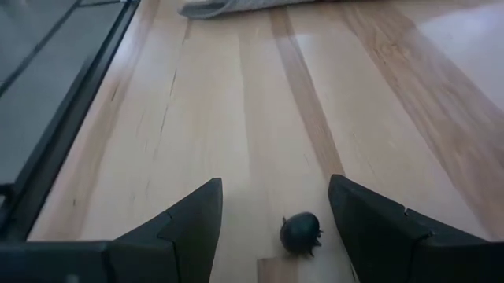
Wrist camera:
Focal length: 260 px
Query: Specify the displacement of the fingertips to the dark ball seen at x=300, y=231, resolved along the gripper's left-right, up-down and forward-back axes. Report lengths in metres.
Result: 0.007 right / 0.008 down / 0.019 back
